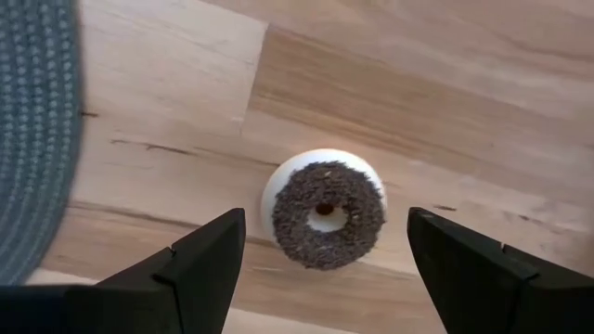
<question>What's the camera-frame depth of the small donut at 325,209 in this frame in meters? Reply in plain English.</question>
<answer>From where the picture was taken, the small donut at 325,209 is about 0.120 meters away.</answer>
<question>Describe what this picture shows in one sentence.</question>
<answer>A black two-fingered gripper is over a light wooden surface, with a donut-like ring with a brown, crumbly-looking top between its fingers and part of a blue-grey woven mat at the left.</answer>
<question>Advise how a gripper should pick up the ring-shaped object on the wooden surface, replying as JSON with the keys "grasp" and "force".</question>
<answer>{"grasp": "close the fingers on opposite sides of the outer edge", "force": "gentle"}</answer>
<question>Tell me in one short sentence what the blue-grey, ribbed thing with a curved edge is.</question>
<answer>It looks like a woven placemat or mat.</answer>
